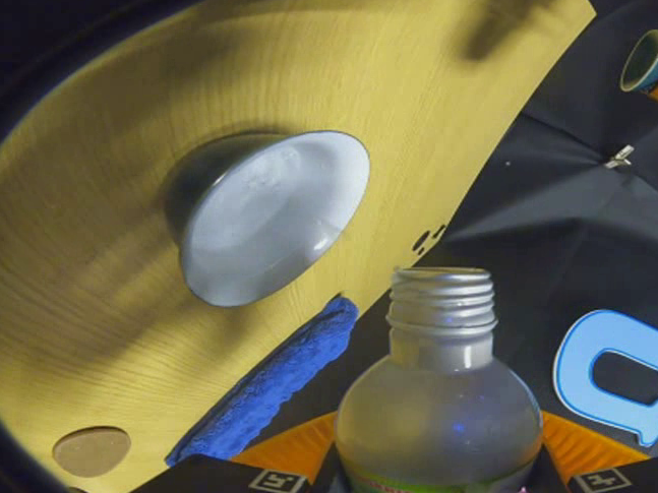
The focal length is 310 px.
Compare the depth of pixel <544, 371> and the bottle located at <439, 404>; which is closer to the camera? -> The bottle located at <439, 404>, I think.
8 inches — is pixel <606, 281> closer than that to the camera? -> No
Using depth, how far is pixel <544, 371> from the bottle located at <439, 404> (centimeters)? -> That's roughly 46.0 centimeters.
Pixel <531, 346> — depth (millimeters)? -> Looks like 404 millimeters.
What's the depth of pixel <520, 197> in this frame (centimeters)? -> About 57.3 centimeters from the camera.
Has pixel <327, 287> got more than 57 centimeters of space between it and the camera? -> No
